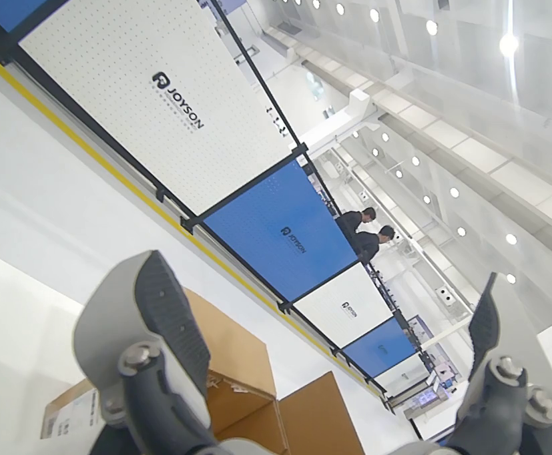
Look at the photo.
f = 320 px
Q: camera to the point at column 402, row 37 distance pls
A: 26.3 feet.
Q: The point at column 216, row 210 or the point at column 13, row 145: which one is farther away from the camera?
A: The point at column 216, row 210.
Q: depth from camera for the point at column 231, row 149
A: 8.3 feet.
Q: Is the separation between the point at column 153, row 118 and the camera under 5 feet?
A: No.
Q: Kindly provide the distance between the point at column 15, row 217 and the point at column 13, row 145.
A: 1.5 feet.
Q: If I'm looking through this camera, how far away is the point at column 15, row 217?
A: 4.7 feet.
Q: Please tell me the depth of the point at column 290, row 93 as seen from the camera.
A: 33.7 feet.
